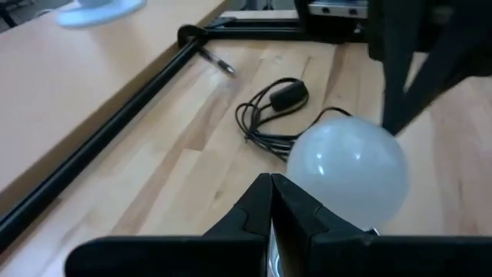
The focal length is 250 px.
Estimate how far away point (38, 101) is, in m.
0.469
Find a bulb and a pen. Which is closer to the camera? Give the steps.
Bulb: pixel (347, 164), depth ≈ 11.5 cm
Pen: pixel (209, 56), depth ≈ 51.3 cm
Depths: 11.5 < 51.3
Closer: bulb
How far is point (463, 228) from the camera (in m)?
0.221
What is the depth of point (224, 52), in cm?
52.4
